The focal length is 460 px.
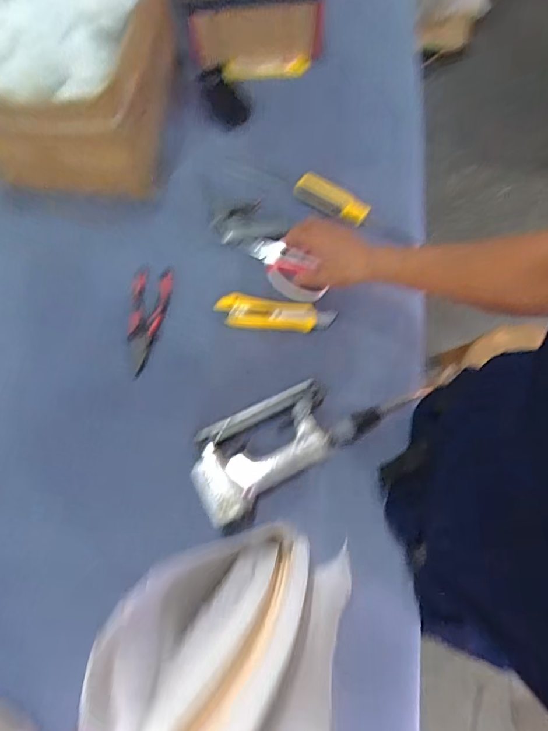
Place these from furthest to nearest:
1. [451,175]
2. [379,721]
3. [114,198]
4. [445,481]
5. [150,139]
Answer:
1. [451,175]
2. [114,198]
3. [150,139]
4. [379,721]
5. [445,481]

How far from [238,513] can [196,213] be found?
47.0 centimetres

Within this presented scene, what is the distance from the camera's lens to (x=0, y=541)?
62.6cm

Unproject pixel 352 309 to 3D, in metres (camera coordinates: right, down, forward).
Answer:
(0.114, -0.081, 0.669)

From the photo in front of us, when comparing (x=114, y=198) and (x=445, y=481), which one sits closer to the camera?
(x=445, y=481)

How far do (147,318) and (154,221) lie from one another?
0.178m

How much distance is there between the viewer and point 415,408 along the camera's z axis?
2.026 feet

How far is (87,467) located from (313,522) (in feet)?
1.070

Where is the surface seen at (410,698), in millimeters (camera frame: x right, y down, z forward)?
(171, 417, 578)

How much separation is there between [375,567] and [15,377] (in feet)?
1.937

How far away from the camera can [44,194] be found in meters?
0.688

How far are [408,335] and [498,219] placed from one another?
1.113m

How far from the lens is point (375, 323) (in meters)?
0.680

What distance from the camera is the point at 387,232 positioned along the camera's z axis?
0.692 metres

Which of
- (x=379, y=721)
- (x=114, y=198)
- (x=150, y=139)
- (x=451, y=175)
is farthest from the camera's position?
(x=451, y=175)

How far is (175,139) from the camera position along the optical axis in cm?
66.6

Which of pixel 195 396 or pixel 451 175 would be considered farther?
pixel 451 175

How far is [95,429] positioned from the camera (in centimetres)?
65.5

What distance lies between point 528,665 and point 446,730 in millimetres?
1182

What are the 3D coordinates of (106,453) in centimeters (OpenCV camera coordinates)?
(-23.9, 12.7, 66.1)

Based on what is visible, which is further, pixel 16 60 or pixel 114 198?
pixel 114 198

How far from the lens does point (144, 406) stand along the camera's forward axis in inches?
26.47

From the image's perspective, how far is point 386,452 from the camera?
60.2 cm
